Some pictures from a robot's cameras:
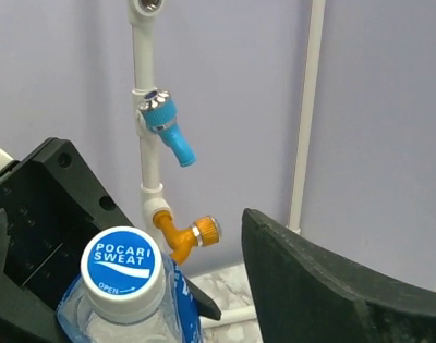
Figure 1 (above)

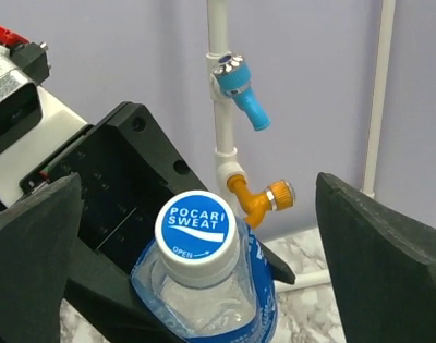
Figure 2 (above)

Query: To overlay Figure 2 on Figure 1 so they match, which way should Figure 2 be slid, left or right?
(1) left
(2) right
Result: (1) left
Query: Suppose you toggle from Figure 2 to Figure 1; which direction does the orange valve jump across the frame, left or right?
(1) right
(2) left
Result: (2) left
